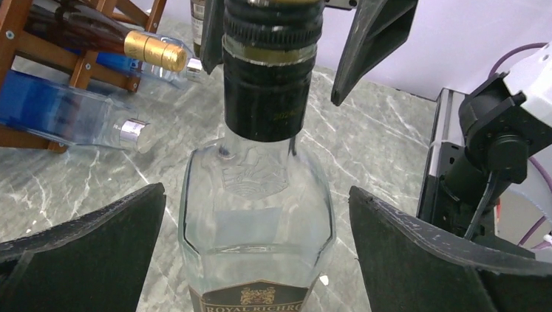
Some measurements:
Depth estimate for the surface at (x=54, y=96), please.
32.5 centimetres
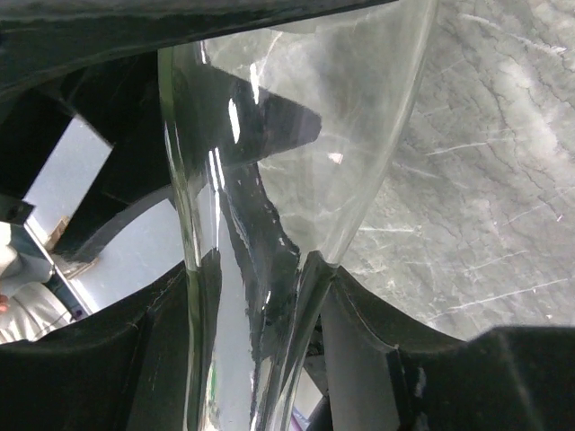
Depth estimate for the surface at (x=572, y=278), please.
20.8 centimetres
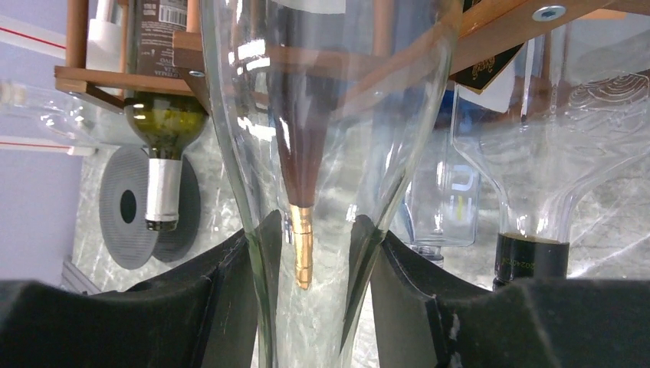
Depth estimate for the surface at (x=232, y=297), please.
8.9 centimetres
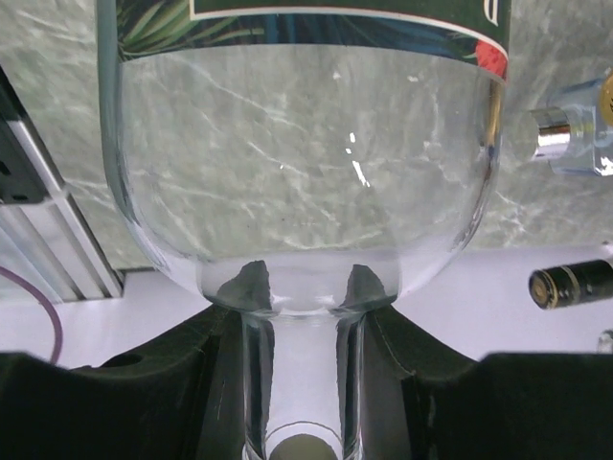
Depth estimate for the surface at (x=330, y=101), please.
7.0 centimetres
